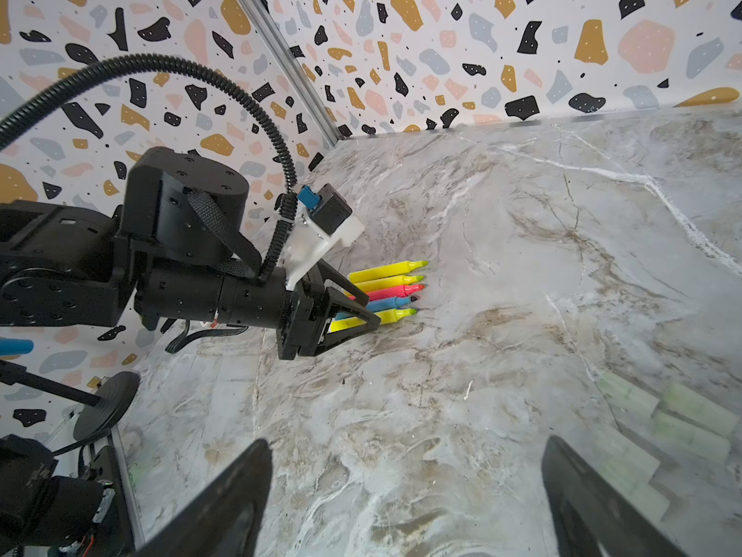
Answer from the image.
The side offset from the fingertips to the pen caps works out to 7.6 in right.
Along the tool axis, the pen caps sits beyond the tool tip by 3.4 in.
